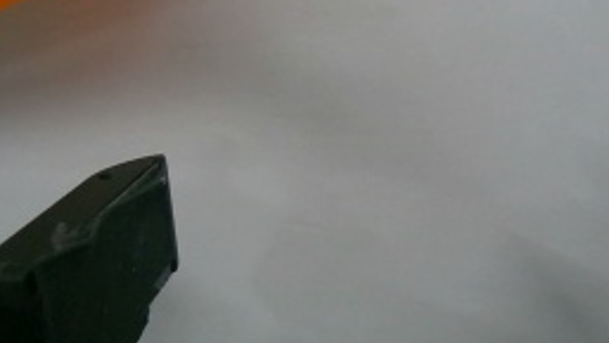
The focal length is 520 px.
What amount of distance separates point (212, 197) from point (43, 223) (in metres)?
0.07

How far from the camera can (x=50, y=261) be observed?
6.6 cm

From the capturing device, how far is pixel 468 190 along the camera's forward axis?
135 millimetres

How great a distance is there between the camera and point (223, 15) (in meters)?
0.17

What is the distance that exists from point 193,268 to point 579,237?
0.10m

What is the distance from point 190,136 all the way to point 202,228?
28mm

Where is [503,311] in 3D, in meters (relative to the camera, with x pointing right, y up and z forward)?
(0.049, -0.034, 0.123)

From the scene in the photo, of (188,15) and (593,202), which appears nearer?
(593,202)

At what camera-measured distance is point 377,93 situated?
14.8cm

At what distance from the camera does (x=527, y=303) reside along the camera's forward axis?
0.12 m

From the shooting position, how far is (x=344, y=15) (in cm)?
16.0

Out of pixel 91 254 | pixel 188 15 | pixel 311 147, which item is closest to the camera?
pixel 91 254

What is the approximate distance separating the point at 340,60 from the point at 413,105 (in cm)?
2.6

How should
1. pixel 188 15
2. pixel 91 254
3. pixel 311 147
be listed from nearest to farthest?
pixel 91 254 → pixel 311 147 → pixel 188 15

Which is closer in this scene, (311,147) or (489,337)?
(489,337)

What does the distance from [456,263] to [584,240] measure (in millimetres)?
34

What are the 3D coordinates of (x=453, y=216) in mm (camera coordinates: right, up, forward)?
(40, -12, 133)

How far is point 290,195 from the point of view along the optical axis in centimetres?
14.0

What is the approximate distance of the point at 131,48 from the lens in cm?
16.4

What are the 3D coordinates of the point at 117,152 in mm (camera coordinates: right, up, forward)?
(-52, 6, 150)

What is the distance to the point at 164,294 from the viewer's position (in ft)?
0.44

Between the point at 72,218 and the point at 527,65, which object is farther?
the point at 527,65

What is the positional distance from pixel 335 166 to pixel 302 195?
1.2 cm
